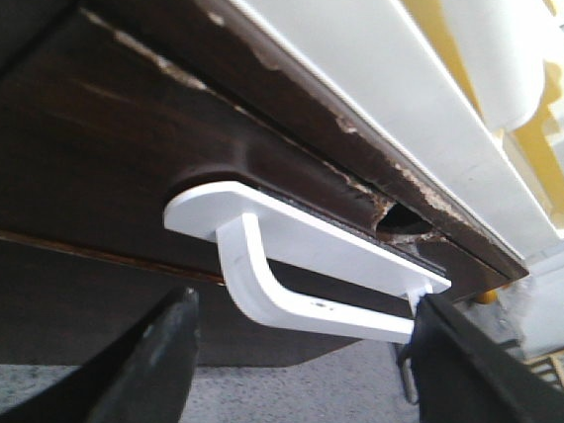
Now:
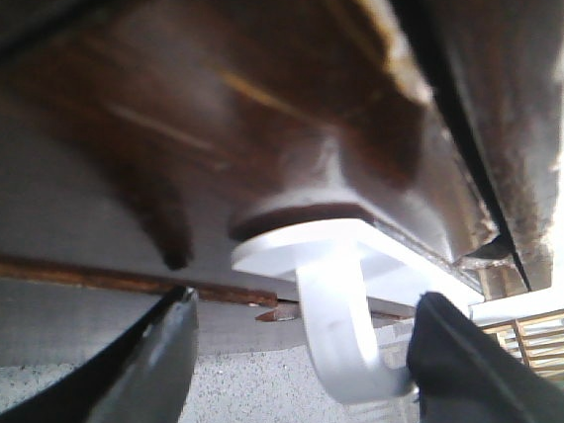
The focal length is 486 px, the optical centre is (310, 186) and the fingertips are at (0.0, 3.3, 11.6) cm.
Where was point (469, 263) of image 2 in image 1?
[399, 238]
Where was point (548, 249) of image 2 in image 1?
[455, 216]
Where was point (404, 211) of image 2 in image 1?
[278, 178]
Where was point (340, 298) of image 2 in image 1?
[242, 241]
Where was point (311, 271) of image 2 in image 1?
[225, 229]
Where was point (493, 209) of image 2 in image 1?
[343, 170]
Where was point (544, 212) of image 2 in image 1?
[394, 172]
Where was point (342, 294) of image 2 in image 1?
[243, 238]
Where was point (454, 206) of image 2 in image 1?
[305, 168]
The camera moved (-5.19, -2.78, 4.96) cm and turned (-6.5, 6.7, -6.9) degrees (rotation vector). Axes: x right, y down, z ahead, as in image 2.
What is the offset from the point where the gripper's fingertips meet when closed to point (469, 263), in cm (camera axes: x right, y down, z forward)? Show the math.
In image 1: (399, 238)
Lens distortion: small
Corrected for the turn = (399, 238) rotated by (6.5, -6.7, 6.9) degrees = (337, 189)
Disparity in x = 337 - 469 = -132 px
Pixels from centre = 337 - 310 = 27 px
Depth = (focal length * move right - pixels from centre * move ahead) / disparity = (486 * (-5.19) - 27 * 4.96) / (-132) = (-2522.34 - 133.92) / (-132) = -2656.26 / (-132) = 20.1 cm
Right of the camera = (x - centre x) * depth / focal length = (469 - 310) * 20.1 / 486 = 6.6 cm
Down from the camera = (y - centre y) * depth / focal length = (263 - 186) * 20.1 / 486 = 3.2 cm
From the fingertips = (right, down, depth) - fingertips = (6.6, 3.2, 20.1) - (0.0, 3.3, 11.6) = (6.6, -0.1, 8.5) cm
Is that point where the fingertips would close? no
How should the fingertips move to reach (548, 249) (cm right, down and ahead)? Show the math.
In image 1: (455, 216)
Lens distortion: small
Corrected for the turn = (455, 216) rotated by (6.5, -6.7, 6.9) degrees = (394, 174)
Disparity in x = 394 - 548 = -154 px
Pixels from centre = 394 - 310 = 84 px
Depth = (focal length * move right - pixels from centre * move ahead) / disparity = (486 * (-5.19) - 84 * 4.96) / (-154) = (-2522.34 - 416.64) / (-154) = -2938.98 / (-154) = 19.1 cm
Right of the camera = (x - centre x) * depth / focal length = (548 - 310) * 19.1 / 486 = 9.4 cm
Down from the camera = (y - centre y) * depth / focal length = (249 - 186) * 19.1 / 486 = 2.5 cm
From the fingertips = (right, down, depth) - fingertips = (9.4, 2.5, 19.1) - (0.0, 3.3, 11.6) = (9.4, -0.8, 7.5) cm
Is that point where the fingertips would close? no
